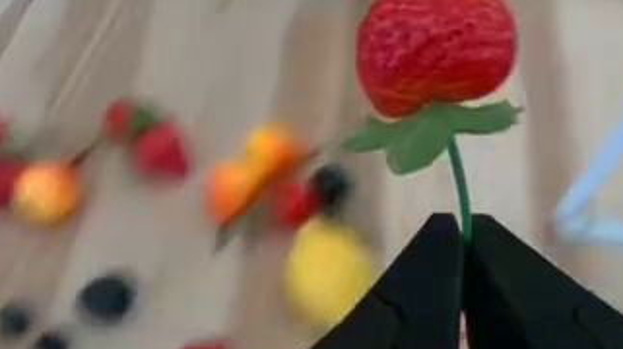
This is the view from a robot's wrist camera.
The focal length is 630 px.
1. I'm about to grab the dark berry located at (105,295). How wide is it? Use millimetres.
About 27 millimetres, judging by the image.
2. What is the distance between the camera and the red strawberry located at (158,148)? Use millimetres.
Looks like 358 millimetres.
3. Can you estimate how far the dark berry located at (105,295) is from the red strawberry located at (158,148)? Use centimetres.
Somewhere around 8.5 centimetres.
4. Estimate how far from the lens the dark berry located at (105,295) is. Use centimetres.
It's roughly 31.4 centimetres from the lens.
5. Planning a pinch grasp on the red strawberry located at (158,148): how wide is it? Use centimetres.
2.8 centimetres
